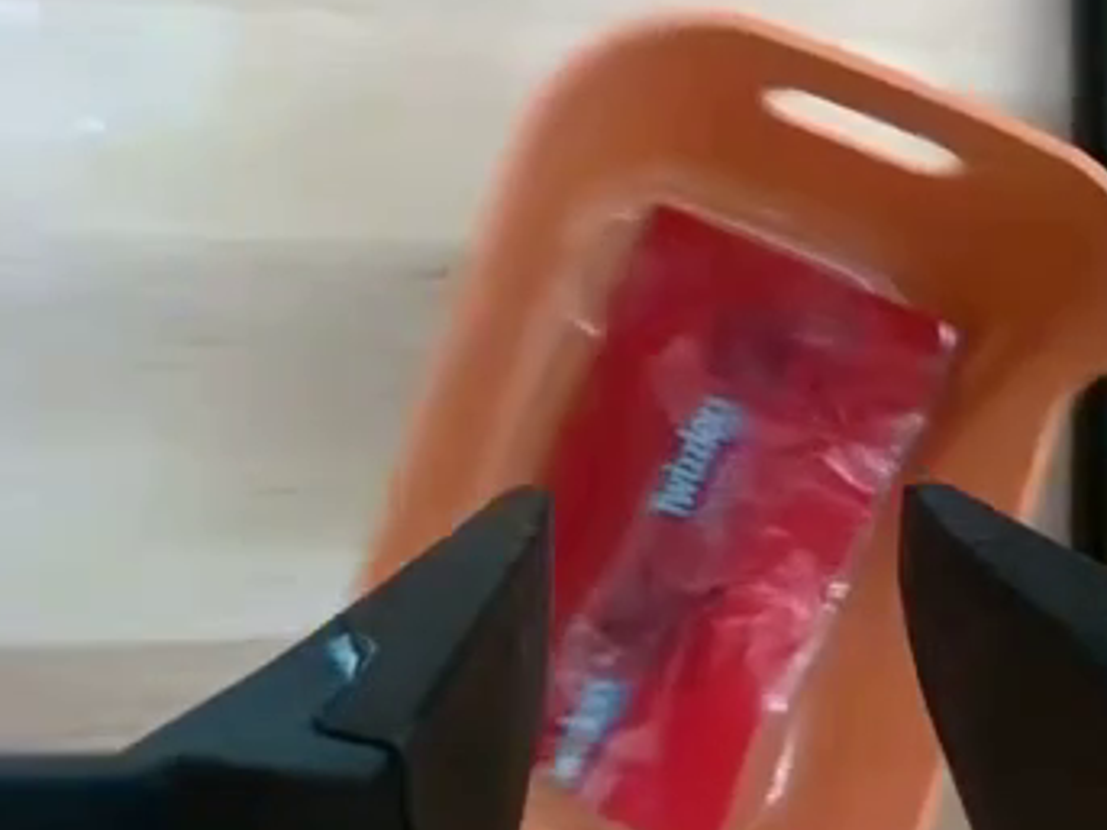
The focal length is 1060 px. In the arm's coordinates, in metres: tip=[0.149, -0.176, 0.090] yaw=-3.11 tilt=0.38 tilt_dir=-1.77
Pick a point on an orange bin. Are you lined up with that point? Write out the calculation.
Orange bin: at (1005, 240)
Going straight down, the gripper lands at: (672, 472)
Offset right in the image ≈ 0.056 m
Offset up in the image ≈ 0.040 m
Image right, in the arm's axes = (cos(yaw), sin(yaw)) = (cos(-3.11), sin(-3.11)) = (-1.000, -0.032)
Image up, in the arm's axes = (-sin(yaw), cos(yaw)) = (0.032, -1.000)
Move = offset right × image right + offset up × image up = 0.056 × (-1.000, -0.032) + 0.040 × (0.032, -1.000) = (-0.055, -0.042) m
Goal = tip + move = (0.149, -0.176) + (-0.055, -0.042) = (0.094, -0.218) m
Length of the move = √((-0.055)² + (-0.042)²) = 0.069 m
Lined up (within 0.02 m)? 0.069 ≥ 0.02, so no
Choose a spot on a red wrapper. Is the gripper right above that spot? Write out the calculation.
Red wrapper: at (763, 382)
Going straight down, the gripper lands at: (672, 472)
Offset right in the image ≈ 0.016 m
Offset up in the image ≈ 0.015 m
Image right, in the arm's axes = (cos(yaw), sin(yaw)) = (cos(-3.11), sin(-3.11)) = (-1.000, -0.032)
Image up, in the arm's axes = (-sin(yaw), cos(yaw)) = (0.032, -1.000)
Move = offset right × image right + offset up × image up = 0.016 × (-1.000, -0.032) + 0.015 × (0.032, -1.000) = (-0.016, -0.016) m
Goal = tip + move = (0.149, -0.176) + (-0.016, -0.016) = (0.133, -0.192) m
Length of the move = √((-0.016)² + (-0.016)²) = 0.023 m
Lined up (within 0.02 m)? 0.023 ≥ 0.02, so no
